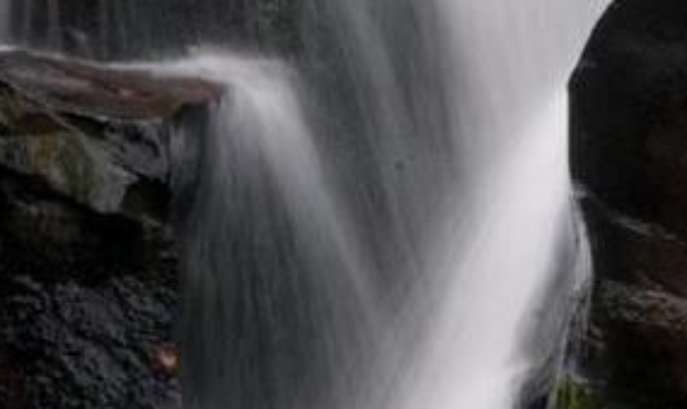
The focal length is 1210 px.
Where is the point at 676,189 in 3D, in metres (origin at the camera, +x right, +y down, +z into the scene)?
(1.26, -0.06, 4.57)

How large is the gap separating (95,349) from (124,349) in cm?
14

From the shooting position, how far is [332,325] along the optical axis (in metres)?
6.88

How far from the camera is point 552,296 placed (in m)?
6.16

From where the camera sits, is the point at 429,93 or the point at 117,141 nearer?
the point at 117,141

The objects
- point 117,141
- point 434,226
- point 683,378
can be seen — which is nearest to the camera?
point 683,378

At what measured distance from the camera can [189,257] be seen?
21.3 ft

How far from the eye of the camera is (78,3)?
7.45m

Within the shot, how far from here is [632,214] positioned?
4.61 metres

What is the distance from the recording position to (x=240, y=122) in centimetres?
698

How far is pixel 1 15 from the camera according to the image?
7.40 m

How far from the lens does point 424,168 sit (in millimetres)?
7451

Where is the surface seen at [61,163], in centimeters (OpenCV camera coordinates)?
(-141, -21, 601)

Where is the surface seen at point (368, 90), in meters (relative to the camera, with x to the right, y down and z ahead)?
(0.16, -0.72, 7.59)

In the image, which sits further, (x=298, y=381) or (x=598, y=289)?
(x=298, y=381)

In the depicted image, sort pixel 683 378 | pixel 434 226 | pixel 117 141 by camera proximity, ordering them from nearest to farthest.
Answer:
pixel 683 378
pixel 117 141
pixel 434 226

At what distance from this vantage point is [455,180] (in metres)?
7.45

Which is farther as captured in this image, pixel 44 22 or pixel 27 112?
pixel 44 22

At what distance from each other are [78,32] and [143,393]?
256cm

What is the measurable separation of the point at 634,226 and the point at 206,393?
2.81 metres

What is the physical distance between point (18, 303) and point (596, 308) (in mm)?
2964

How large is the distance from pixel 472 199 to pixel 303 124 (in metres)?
1.13

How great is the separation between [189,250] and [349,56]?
6.19 ft
